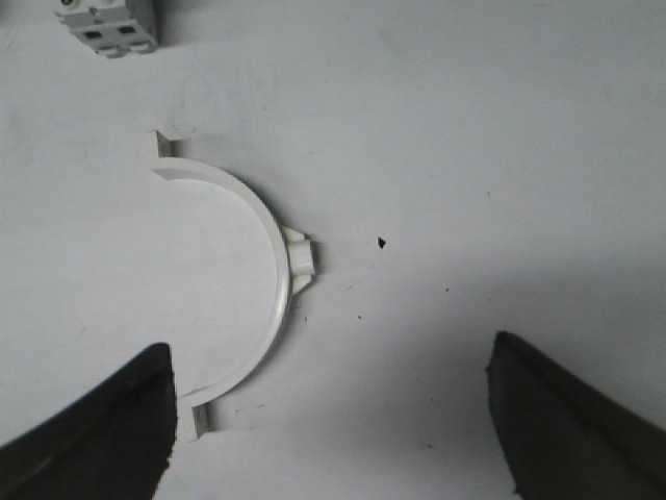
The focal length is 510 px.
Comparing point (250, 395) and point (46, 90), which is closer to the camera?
point (250, 395)

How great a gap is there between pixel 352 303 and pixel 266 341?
1.88 inches

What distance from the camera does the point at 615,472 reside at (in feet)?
0.228

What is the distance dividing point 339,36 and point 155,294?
172 mm

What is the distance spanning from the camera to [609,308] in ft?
0.851

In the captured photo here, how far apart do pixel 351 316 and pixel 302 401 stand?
0.049 meters

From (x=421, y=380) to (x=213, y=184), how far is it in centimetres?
15.0

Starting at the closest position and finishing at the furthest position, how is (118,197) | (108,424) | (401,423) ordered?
1. (108,424)
2. (401,423)
3. (118,197)

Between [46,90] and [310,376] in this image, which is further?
[46,90]

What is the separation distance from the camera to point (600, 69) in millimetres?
277

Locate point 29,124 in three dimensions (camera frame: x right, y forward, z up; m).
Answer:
(-0.167, 0.288, 0.063)

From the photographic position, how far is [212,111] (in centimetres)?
28.4

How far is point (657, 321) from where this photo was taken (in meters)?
0.258

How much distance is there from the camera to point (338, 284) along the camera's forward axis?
268mm

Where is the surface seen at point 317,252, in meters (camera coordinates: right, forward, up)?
(-0.006, 0.271, -0.008)

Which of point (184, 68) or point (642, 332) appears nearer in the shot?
point (642, 332)

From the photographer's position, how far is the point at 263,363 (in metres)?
0.264

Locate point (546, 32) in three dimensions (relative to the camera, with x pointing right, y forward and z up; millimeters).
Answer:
(118, 281, 111)

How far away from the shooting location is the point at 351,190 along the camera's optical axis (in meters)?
0.275

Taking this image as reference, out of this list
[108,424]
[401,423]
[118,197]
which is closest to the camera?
[108,424]

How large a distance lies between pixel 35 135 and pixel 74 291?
0.090 m

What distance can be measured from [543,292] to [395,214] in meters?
0.084

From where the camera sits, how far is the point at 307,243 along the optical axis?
259 mm
